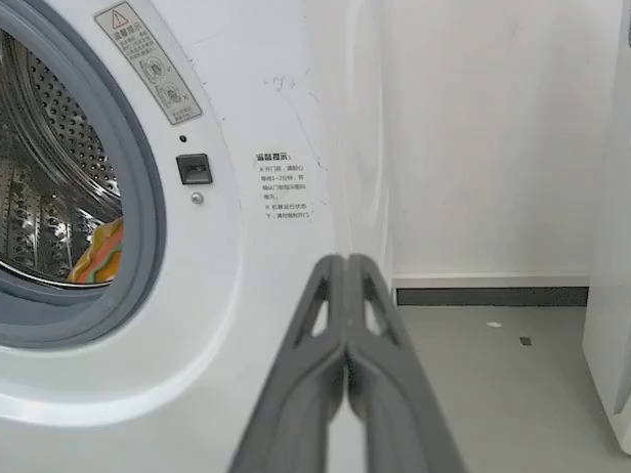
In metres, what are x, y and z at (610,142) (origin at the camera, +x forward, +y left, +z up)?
(0.604, -0.361, 0.115)

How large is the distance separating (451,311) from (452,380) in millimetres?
184

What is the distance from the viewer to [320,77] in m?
0.303

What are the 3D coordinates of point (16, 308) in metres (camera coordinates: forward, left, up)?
(0.514, 0.301, -0.073)

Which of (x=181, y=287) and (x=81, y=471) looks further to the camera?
(x=81, y=471)

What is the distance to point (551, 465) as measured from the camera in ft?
2.115

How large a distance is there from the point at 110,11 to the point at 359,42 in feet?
0.823

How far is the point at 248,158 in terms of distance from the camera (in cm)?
32.8

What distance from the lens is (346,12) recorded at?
41.4 centimetres

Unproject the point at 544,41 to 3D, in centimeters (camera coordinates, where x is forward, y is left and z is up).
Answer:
(72.3, -33.3, 28.5)

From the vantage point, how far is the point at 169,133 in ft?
1.157

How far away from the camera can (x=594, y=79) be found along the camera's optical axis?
72.8 cm

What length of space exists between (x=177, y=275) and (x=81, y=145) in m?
0.438

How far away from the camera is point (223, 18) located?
291mm

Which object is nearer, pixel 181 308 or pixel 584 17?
pixel 181 308

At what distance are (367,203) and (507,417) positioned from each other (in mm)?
423

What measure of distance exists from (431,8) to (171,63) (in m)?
0.533

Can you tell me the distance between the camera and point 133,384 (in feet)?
1.577

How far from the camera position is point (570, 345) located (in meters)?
0.831

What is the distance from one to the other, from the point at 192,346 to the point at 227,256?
0.104 m

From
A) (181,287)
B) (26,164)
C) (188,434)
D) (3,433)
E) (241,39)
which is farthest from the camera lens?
(26,164)

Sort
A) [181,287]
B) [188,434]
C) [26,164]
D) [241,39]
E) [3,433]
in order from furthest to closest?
[26,164] > [3,433] > [188,434] > [181,287] > [241,39]

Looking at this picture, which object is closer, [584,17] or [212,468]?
[212,468]
